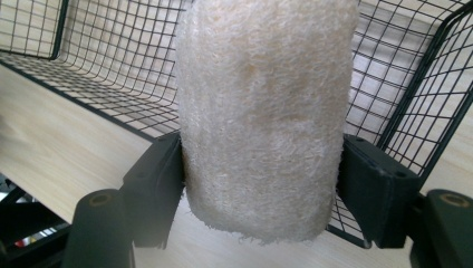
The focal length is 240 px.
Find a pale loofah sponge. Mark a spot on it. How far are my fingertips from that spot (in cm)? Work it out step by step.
Where the fingertips would meet: at (255, 147), depth ≈ 11.2 cm
Pale loofah sponge: at (263, 74), depth ≈ 6.4 cm
Ahead = object depth - fingertip depth = 6.4 - 11.2 = -4.8 cm
Right of the fingertips ≈ -0.2 cm
Down from the fingertips ≈ -2.2 cm
Distance = √(ahead² + right² + down²) = √((-4.8)² + (-0.2)² + (-2.2)²) = 5.3 cm
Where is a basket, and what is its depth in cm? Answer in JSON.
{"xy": [90, 47], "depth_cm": 27.9}
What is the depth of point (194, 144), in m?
0.079
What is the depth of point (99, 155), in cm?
28.8
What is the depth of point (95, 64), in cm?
27.8
